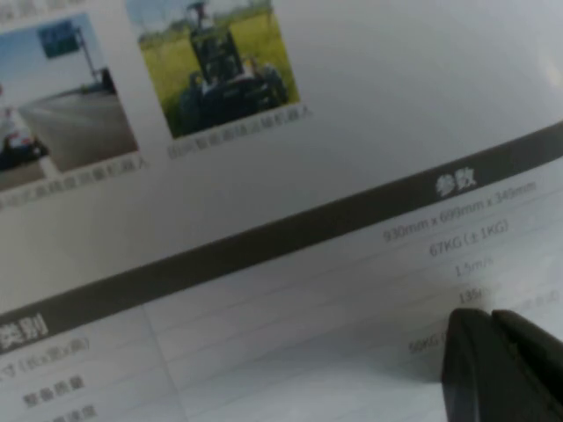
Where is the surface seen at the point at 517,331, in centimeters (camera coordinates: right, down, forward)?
(4.5, 2.1, 10.0)

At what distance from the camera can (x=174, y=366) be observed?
101 millimetres

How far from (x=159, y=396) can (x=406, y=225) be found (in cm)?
5.9

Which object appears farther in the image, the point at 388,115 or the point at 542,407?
the point at 388,115

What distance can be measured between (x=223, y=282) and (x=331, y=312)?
23mm

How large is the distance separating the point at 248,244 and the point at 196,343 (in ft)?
0.070

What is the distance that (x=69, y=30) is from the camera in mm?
94

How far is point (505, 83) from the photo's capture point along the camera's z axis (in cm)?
11.1

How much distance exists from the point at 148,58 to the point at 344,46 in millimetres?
37

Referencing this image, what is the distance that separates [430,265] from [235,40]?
0.059 meters

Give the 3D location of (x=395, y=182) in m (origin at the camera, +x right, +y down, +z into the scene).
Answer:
(0.024, -0.007, 0.107)

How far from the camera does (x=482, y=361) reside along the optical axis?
90 mm

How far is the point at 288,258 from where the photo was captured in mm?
104

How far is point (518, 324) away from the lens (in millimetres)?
103

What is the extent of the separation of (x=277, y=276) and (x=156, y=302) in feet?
0.077

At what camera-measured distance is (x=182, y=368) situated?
102 mm

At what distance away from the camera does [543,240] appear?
115 millimetres

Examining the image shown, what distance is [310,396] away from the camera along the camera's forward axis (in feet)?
0.353

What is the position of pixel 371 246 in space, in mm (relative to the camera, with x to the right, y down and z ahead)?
(19, 6, 107)

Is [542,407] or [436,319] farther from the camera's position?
[436,319]
